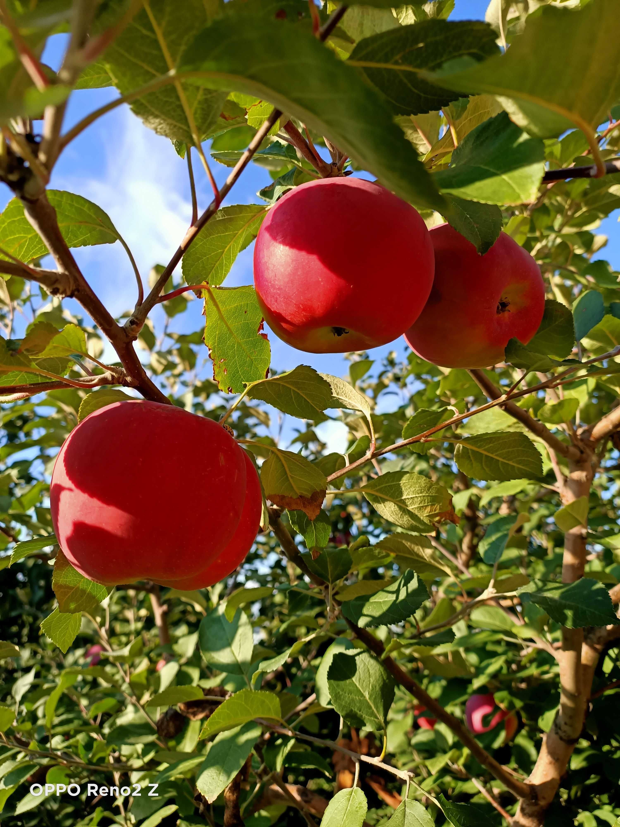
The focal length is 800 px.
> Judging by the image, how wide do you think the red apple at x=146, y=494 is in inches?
3.1
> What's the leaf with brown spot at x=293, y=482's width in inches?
1.4
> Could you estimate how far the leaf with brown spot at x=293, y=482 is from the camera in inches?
16.0
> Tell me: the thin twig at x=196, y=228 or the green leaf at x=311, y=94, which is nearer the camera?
green leaf
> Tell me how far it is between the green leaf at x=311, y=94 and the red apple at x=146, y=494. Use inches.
6.6
